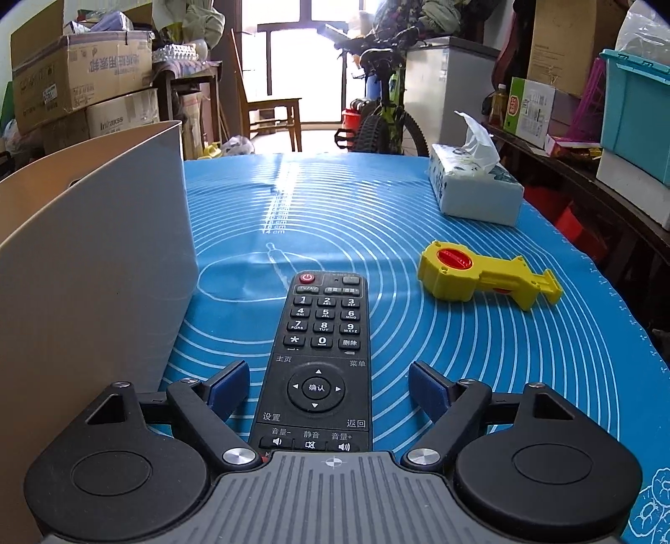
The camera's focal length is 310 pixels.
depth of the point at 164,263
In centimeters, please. about 14.5 centimeters
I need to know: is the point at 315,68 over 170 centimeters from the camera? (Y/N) Y
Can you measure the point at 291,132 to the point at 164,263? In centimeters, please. about 215.2 centimeters
